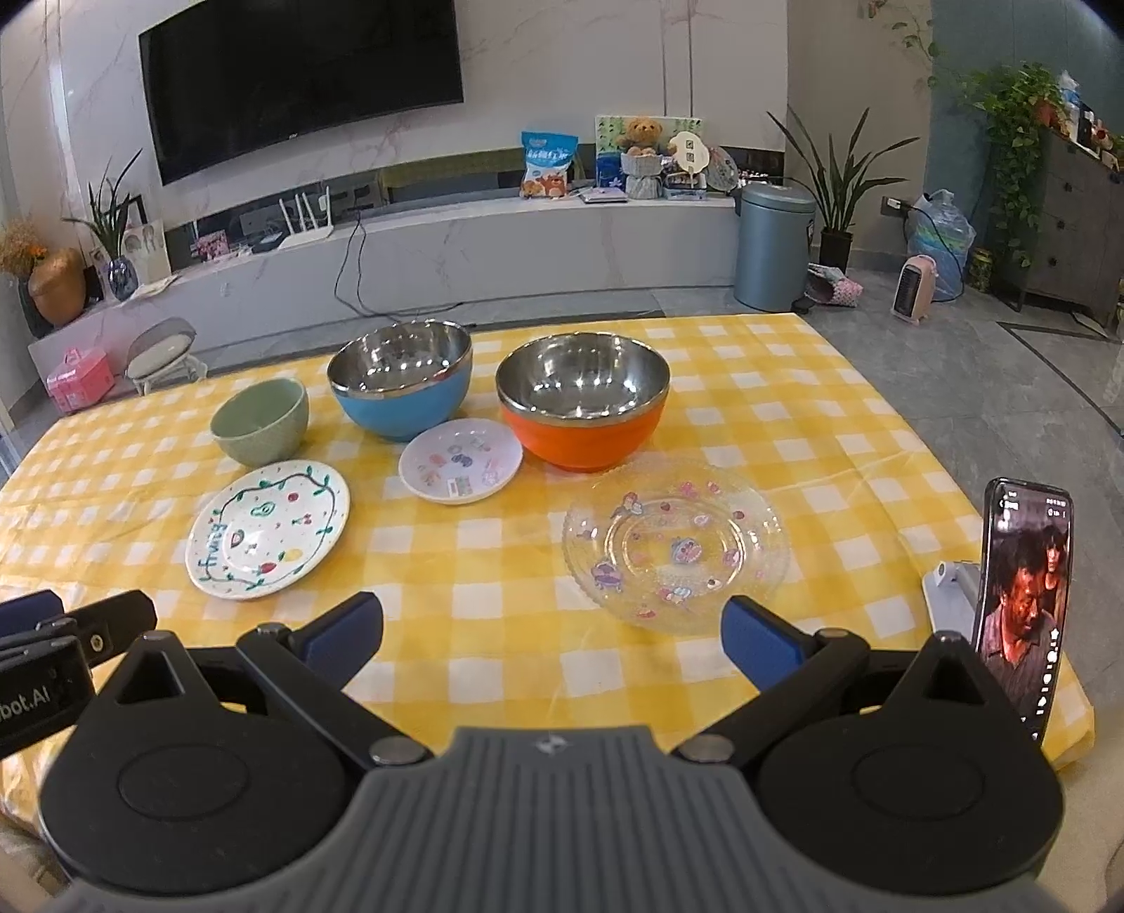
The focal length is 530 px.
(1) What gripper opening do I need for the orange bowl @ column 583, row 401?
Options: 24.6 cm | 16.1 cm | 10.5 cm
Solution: 10.5 cm
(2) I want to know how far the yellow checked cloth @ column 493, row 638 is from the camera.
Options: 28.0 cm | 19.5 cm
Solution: 28.0 cm
